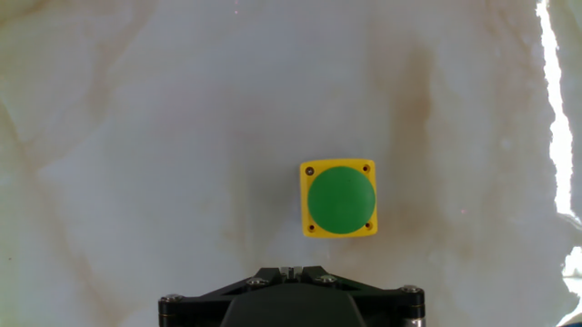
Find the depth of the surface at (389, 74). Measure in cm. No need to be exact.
43cm

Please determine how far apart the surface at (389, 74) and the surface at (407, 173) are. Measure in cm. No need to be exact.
11cm

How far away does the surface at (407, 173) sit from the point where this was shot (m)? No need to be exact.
0.44m

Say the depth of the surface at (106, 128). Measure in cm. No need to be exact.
43cm

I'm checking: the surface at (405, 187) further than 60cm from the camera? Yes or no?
no

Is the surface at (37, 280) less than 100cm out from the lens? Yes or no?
yes

